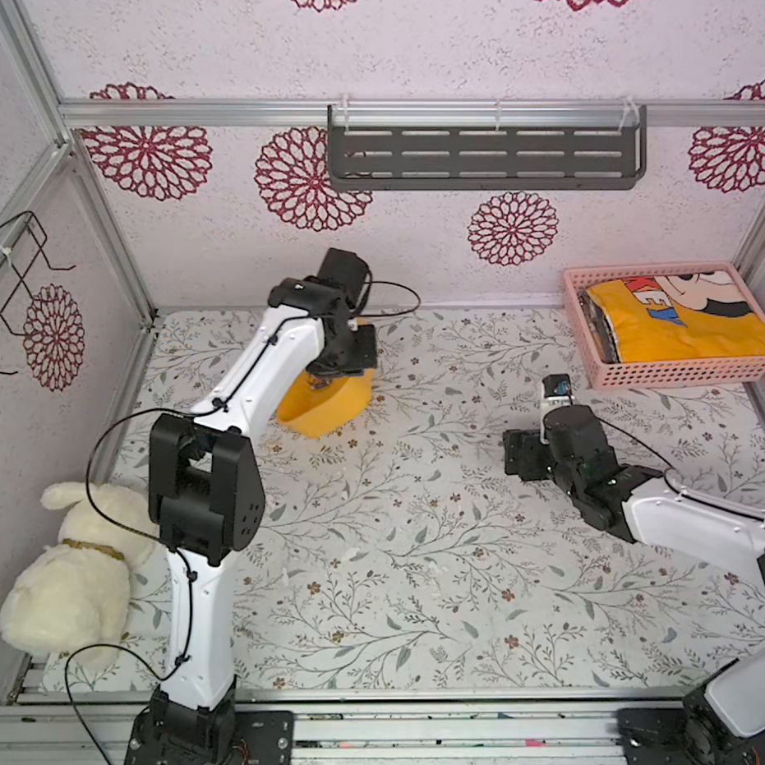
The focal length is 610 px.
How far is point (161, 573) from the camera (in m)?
0.90
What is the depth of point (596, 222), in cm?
114.3
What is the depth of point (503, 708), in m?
0.79
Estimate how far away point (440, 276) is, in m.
1.23
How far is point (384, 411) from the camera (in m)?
1.09
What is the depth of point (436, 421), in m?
1.07
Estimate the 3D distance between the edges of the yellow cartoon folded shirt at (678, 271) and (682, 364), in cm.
21.6
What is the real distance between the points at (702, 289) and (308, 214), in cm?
76.6
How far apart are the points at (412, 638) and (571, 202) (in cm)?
78.2
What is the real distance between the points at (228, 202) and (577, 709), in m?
0.96
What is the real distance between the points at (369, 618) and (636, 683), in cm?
36.5
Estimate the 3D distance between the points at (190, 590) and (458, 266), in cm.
81.4
